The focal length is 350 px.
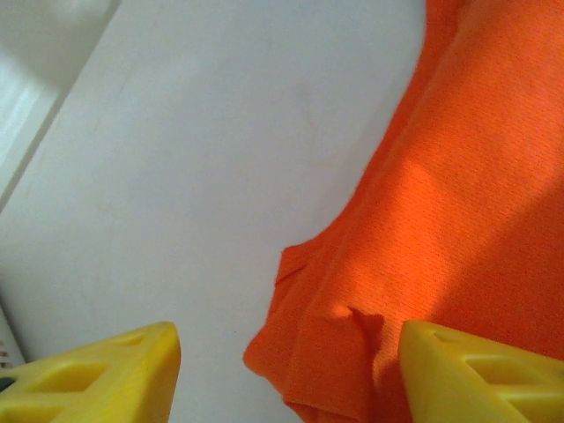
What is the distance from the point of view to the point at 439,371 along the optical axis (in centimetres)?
7.1

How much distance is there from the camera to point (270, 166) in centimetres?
17.5

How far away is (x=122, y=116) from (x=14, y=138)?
142 mm

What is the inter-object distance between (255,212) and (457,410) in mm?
124

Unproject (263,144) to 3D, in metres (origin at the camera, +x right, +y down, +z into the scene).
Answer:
(-0.010, -0.034, 0.180)

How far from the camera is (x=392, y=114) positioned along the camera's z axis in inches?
5.89

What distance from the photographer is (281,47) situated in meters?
0.190

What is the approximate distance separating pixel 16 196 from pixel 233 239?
24.8 centimetres

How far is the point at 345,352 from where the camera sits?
0.339 ft

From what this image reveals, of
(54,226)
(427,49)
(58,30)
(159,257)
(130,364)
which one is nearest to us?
(130,364)

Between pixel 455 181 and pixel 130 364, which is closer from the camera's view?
pixel 130 364

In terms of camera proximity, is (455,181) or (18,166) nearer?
(455,181)

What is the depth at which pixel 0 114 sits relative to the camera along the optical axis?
0.977ft

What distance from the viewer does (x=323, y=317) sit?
110mm

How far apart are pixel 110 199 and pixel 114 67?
0.376ft

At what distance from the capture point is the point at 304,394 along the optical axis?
4.14 inches

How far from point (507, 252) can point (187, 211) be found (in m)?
0.153

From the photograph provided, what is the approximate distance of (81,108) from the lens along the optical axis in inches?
11.14

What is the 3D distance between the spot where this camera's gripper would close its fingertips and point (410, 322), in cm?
3.2

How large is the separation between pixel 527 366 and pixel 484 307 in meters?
0.038

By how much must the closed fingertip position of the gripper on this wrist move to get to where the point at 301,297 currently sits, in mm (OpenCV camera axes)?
(6, -2, 37)

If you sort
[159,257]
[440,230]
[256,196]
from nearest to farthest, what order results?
[440,230]
[256,196]
[159,257]

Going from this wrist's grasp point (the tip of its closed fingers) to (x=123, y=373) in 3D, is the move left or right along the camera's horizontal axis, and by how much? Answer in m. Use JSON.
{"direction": "left", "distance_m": 0.032}

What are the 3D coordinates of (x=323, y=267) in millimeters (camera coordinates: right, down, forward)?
(15, 21, 129)

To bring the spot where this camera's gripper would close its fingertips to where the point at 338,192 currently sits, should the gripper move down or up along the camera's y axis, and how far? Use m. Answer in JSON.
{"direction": "up", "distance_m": 0.043}

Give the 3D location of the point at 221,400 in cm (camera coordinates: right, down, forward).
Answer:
(-2.8, 8.7, 15.8)

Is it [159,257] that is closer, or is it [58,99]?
[159,257]
